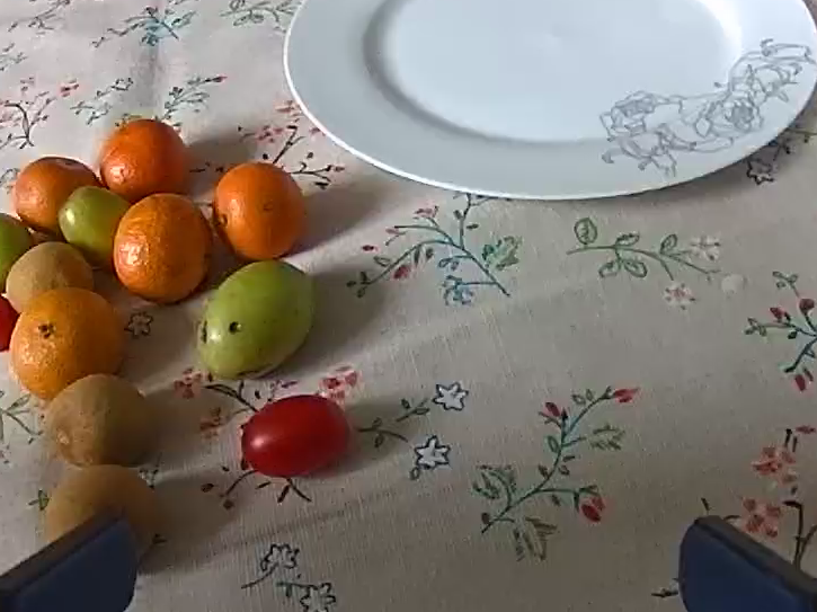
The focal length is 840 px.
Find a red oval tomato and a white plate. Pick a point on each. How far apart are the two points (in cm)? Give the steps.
Red oval tomato: pixel (294, 435), depth ≈ 20.3 cm
White plate: pixel (558, 49), depth ≈ 30.3 cm
Offset across the image ≈ 15.7 cm
Depth offset = 30.3 - 20.3 = 10.0 cm
Straight-line distance = √(offset across the image² + depth offset²) = √(15.7² + 10.0²) = 18.6 cm
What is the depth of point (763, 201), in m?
0.247
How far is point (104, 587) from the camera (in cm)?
11.7
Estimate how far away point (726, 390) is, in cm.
20.7
